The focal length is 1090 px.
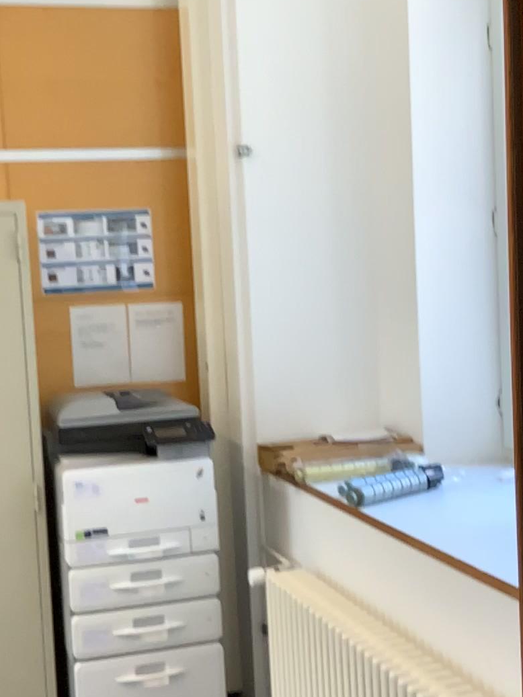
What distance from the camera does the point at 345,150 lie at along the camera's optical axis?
3.79 meters

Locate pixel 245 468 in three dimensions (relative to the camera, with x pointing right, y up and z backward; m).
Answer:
(-0.06, -0.41, -3.70)

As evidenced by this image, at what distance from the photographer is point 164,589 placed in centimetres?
344

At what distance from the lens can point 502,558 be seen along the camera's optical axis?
8.39ft

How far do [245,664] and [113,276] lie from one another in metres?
1.45

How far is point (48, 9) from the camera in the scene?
3852mm

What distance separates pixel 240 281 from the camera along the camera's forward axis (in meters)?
3.77

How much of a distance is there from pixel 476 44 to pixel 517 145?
2773 mm

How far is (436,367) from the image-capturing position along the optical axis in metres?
3.62

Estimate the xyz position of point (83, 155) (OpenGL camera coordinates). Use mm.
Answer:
(-644, 698, -3908)

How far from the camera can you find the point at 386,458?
3.57 metres

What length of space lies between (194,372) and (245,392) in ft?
1.00

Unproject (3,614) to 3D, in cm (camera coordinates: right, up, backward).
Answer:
(-82, -84, -340)

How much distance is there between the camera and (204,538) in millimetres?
3472

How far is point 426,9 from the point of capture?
3.62m
